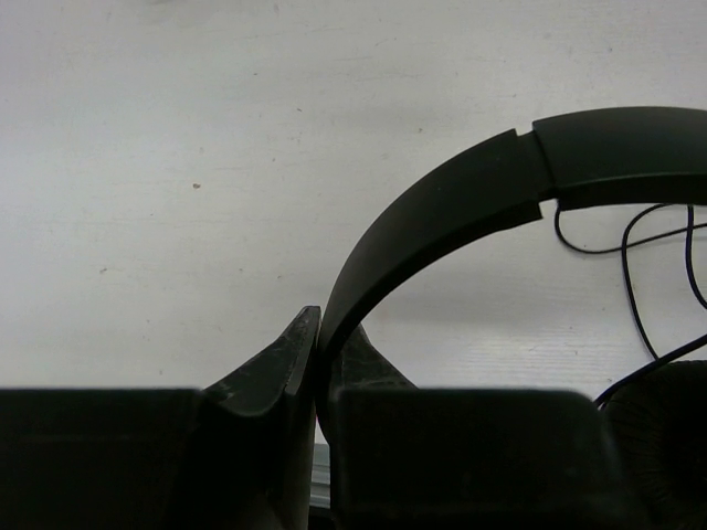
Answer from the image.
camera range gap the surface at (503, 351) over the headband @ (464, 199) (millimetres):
237
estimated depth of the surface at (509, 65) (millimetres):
299
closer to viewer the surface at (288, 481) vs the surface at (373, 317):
surface at (288, 481)
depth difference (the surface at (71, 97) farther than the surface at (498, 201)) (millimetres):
314
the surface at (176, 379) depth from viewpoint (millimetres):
377
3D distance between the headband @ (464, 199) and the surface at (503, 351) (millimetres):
265
